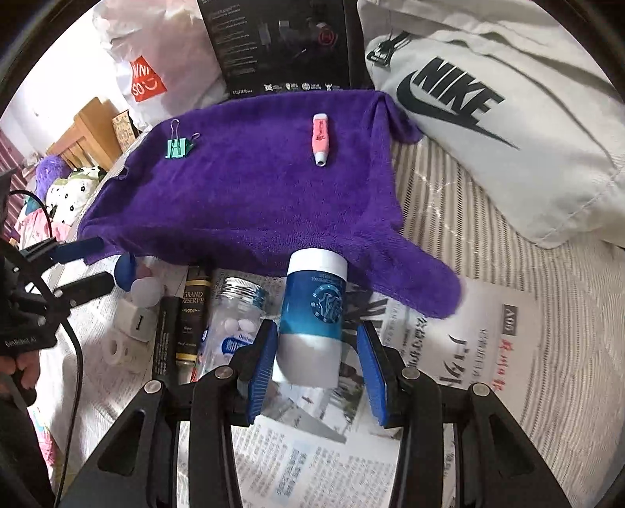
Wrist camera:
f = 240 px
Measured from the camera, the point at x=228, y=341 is 11.9cm away.
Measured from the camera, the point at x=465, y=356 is 11.8cm away.
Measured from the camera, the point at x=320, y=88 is 29.2cm away.
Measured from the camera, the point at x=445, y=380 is 11.6cm away.
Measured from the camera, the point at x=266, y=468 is 10.4cm away.
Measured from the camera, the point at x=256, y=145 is 24.9cm away.
